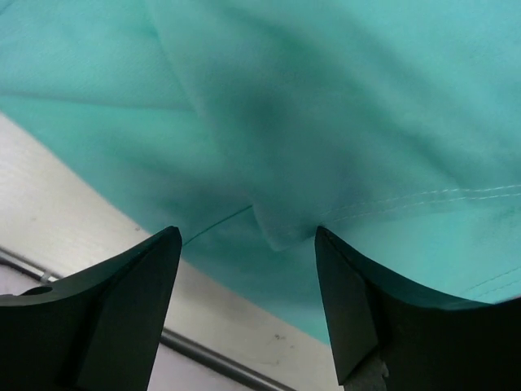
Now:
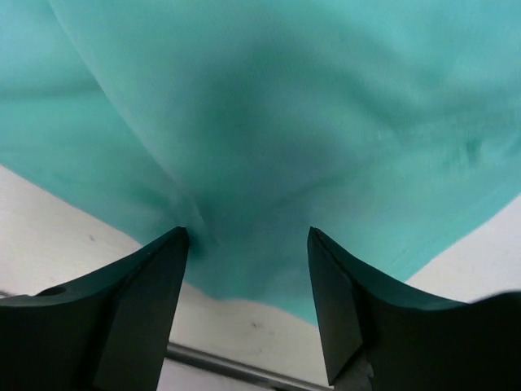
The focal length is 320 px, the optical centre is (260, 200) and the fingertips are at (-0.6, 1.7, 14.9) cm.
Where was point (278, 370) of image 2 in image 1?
[291, 384]
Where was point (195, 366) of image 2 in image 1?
[213, 369]
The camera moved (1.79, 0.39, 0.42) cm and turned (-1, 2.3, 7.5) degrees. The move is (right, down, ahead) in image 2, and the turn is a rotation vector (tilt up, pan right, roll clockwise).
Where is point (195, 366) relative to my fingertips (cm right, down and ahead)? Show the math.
In image 1: (213, 369)
Lens distortion: small
Corrected for the turn = (213, 369) rotated by (1, -2.3, -7.5) degrees = (222, 368)
Parallax in x = 222 - 195 = 27 px
Pixels from centre = 222 - 260 = -38 px
Depth = (focal length * move right - pixels from centre * move ahead) / parallax = (320 * 1.79 - (-38) * 0.42) / 27 = (572.8 - (-15.96)) / 27 = 588.76 / 27 = 21.8 cm
Right of the camera = (x - centre x) * depth / focal length = (195 - 260) * 21.8 / 320 = -4.4 cm
Down from the camera = (y - centre y) * depth / focal length = (366 - 200) * 21.8 / 320 = 11.3 cm
Offset = (right, down, depth) - fingertips = (-4.4, 11.3, 21.8) - (-0.6, 1.7, 14.9) = (-3.8, 9.6, 6.9) cm
Is that point where the fingertips would close? no
